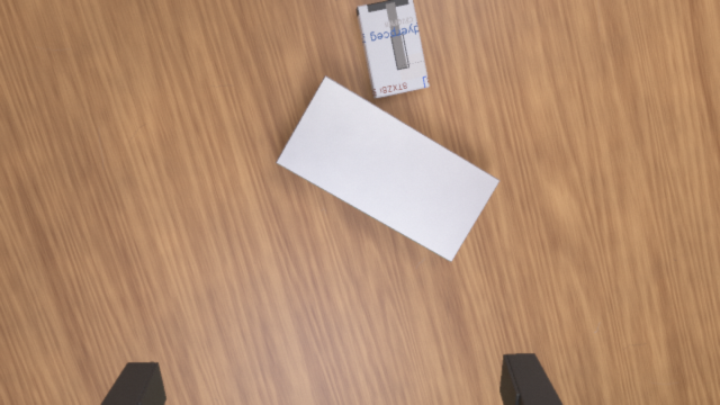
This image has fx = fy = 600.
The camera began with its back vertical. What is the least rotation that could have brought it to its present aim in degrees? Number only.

81

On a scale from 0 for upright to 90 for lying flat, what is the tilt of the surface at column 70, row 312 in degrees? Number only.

90

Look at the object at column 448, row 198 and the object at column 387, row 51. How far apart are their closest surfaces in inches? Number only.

0.2

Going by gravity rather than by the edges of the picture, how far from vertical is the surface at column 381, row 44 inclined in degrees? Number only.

90

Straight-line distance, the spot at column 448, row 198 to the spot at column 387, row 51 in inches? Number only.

4.0

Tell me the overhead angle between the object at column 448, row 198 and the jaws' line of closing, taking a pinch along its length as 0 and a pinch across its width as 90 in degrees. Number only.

32

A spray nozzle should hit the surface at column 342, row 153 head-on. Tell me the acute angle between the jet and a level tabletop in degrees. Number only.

90

